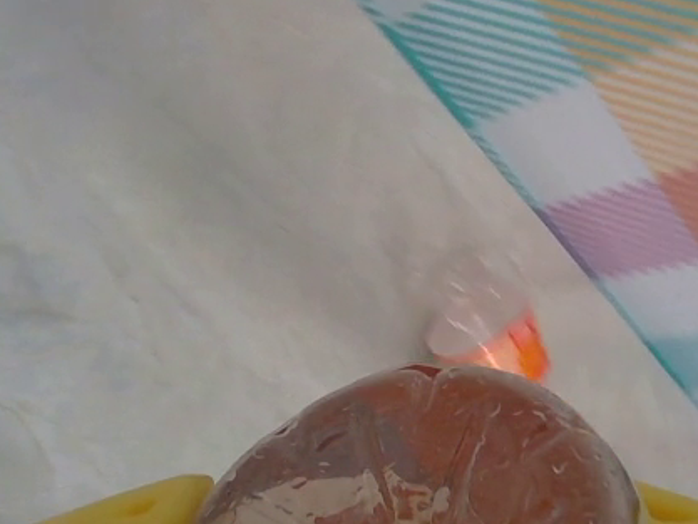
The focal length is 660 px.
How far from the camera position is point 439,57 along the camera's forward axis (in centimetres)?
40.9

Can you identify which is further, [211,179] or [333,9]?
[333,9]

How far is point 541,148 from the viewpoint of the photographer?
0.432m

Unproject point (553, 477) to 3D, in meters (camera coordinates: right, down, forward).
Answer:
(0.023, 0.024, 0.073)

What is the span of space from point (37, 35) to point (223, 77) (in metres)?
0.080

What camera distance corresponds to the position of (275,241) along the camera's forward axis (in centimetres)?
31.7

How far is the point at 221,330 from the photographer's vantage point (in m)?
0.292

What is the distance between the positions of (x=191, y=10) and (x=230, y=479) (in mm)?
274

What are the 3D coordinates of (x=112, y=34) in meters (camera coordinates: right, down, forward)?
(-0.098, -0.095, 0.282)

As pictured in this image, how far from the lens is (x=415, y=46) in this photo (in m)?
0.410

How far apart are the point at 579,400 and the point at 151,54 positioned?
13.92 inches

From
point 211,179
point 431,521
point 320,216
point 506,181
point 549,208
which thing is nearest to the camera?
point 431,521

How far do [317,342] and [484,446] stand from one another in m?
0.249

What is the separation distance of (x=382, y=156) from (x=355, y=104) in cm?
3.2

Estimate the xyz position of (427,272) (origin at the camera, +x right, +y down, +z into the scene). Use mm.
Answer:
(46, 6, 379)

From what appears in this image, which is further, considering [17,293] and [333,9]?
[333,9]

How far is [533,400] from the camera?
8.1 cm

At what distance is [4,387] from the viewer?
23.7cm

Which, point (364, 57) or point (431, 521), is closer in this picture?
point (431, 521)

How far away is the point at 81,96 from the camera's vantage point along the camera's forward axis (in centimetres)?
27.0

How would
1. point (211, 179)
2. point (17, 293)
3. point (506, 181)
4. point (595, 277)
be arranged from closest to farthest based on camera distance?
point (17, 293)
point (211, 179)
point (506, 181)
point (595, 277)

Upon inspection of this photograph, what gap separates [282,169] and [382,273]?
0.079 metres

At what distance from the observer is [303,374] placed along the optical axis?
315mm
